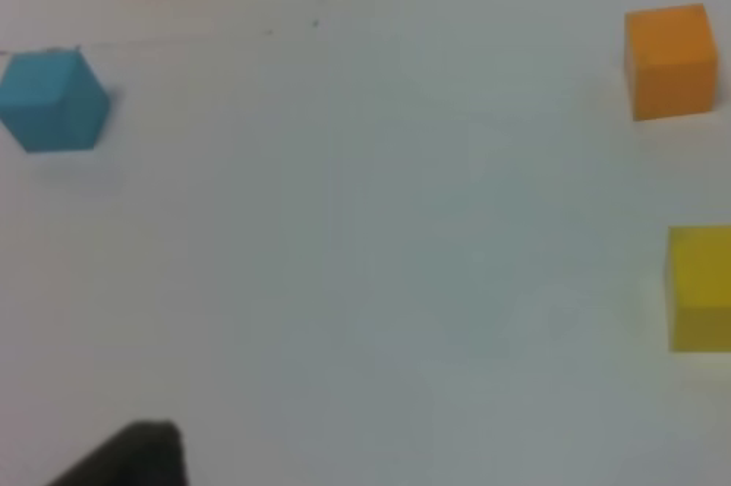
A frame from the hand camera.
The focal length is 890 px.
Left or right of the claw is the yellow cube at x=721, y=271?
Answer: The yellow cube at x=721, y=271? right.
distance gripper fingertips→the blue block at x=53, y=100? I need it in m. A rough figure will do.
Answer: About 0.38m.
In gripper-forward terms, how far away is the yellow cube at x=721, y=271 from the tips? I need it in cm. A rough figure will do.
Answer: That'd be 21cm.
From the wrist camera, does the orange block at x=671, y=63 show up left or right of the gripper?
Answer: Pretty sure it's right.
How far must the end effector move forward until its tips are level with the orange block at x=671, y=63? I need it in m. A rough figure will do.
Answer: Looks like 0.31m.
